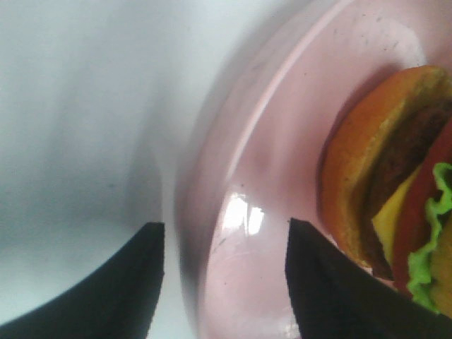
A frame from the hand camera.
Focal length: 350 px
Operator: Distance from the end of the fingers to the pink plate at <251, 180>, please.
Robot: 4.2 centimetres.
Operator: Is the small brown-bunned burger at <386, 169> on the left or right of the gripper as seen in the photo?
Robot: Right.
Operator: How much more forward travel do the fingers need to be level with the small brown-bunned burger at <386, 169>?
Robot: 3.5 centimetres.
